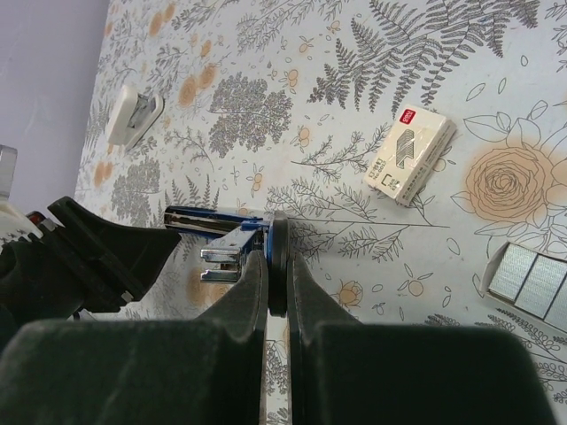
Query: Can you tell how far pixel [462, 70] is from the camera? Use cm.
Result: It's about 20.7 cm away.
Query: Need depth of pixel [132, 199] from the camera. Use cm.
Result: Approximately 49.6 cm.
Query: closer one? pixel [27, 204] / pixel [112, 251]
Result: Pixel [112, 251] is nearer.
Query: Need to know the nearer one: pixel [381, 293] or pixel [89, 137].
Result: It looks like pixel [381, 293] is nearer.
